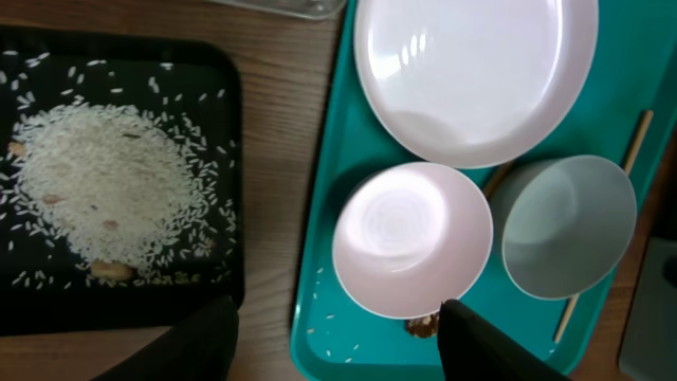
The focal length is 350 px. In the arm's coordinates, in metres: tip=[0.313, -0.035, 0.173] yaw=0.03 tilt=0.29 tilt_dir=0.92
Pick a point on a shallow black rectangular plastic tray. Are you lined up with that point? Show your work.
Shallow black rectangular plastic tray: at (42, 302)
Spot straight below the gripper: (295, 181)
Offset right in the picture ≈ -0.186 m
Offset up in the picture ≈ -0.084 m
Picture right, in the arm's axes = (cos(yaw), sin(yaw)) = (cos(0.03), sin(0.03)) = (1.000, 0.030)
Picture up, in the arm's axes = (-sin(yaw), cos(yaw)) = (-0.030, 1.000)
Move = offset right × picture right + offset up × picture up = -0.186 × (1.000, 0.030) + (-0.084) × (-0.030, 1.000) = (-0.183, -0.090) m
Target = tip + move = (0.313, -0.035) + (-0.183, -0.090) = (0.130, -0.125) m
Distance to move = √((-0.183)² + (-0.090)²) = 0.204 m
Lined up (within 0.02 m)? 0.204 ≥ 0.02, so no
